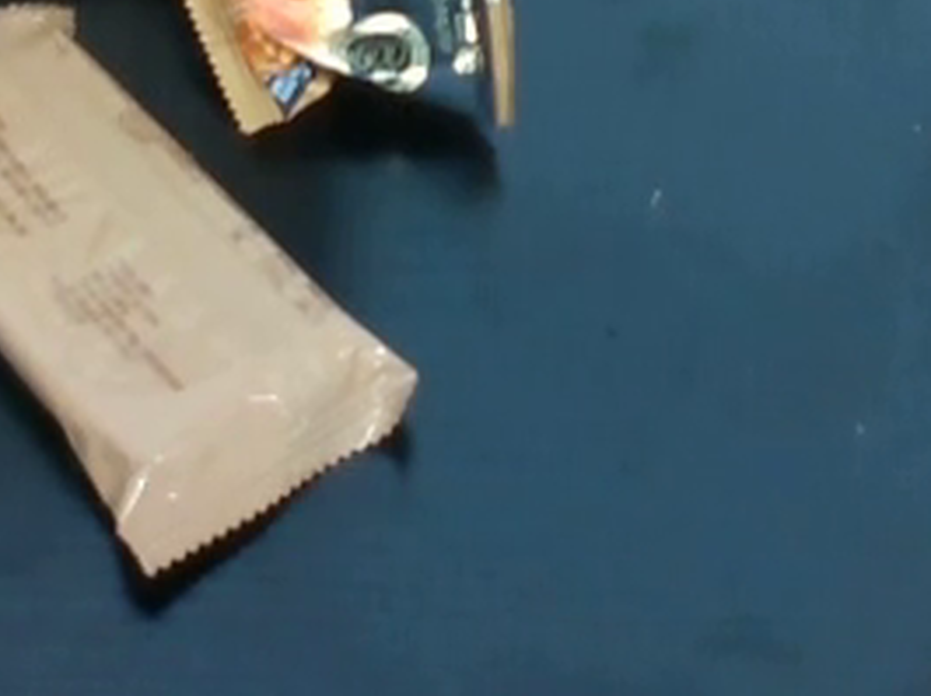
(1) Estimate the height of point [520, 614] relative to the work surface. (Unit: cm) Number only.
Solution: 0
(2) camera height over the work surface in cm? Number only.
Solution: 31
